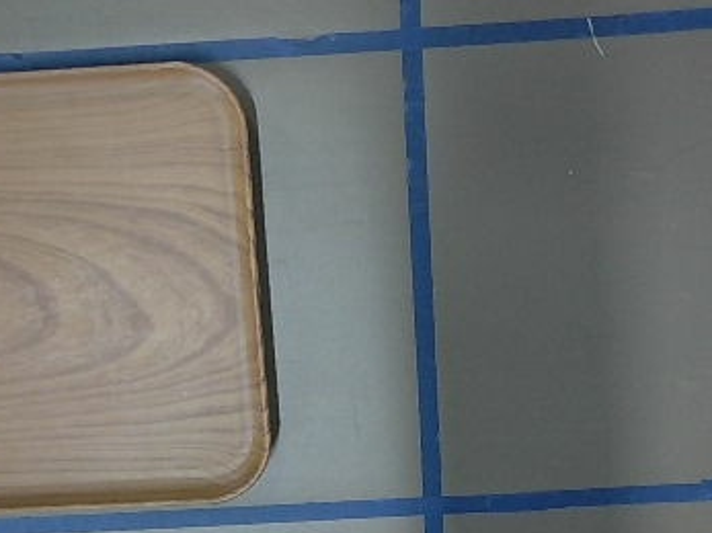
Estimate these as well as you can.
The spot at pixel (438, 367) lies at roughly 48.8 centimeters from the camera.
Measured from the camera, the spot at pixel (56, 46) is 45.5 centimeters away.
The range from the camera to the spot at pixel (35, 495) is 50.3 centimeters.
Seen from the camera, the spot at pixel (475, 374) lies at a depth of 48.8 centimeters.
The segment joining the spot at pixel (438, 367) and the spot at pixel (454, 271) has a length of 5.1 centimeters.
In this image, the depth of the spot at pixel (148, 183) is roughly 46.6 centimeters.
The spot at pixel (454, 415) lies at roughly 49.3 centimeters from the camera.
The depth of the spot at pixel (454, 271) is 47.7 centimeters.
